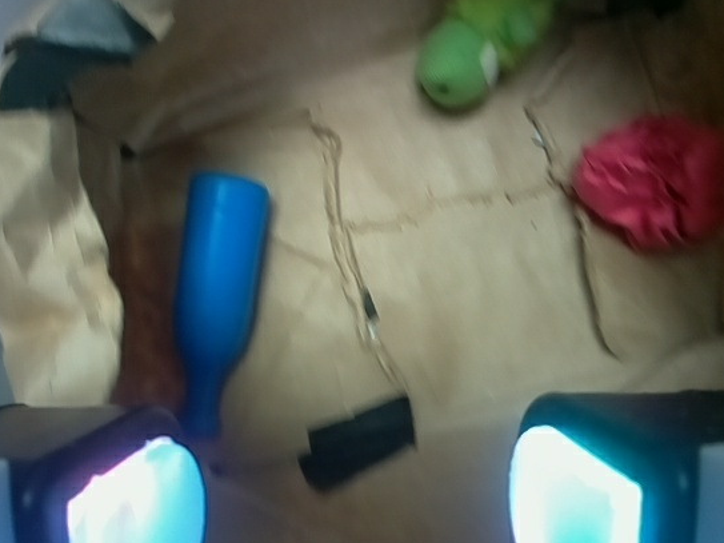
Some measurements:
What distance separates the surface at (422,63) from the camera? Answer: Roughly 18.5 centimeters.
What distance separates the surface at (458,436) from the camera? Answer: Roughly 19.8 centimeters.
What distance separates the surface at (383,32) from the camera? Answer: Roughly 20.1 centimeters.
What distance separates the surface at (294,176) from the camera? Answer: Roughly 20.7 centimeters.
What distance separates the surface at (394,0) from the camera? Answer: Roughly 19.1 centimeters.
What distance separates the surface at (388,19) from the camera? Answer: Roughly 19.7 centimeters.
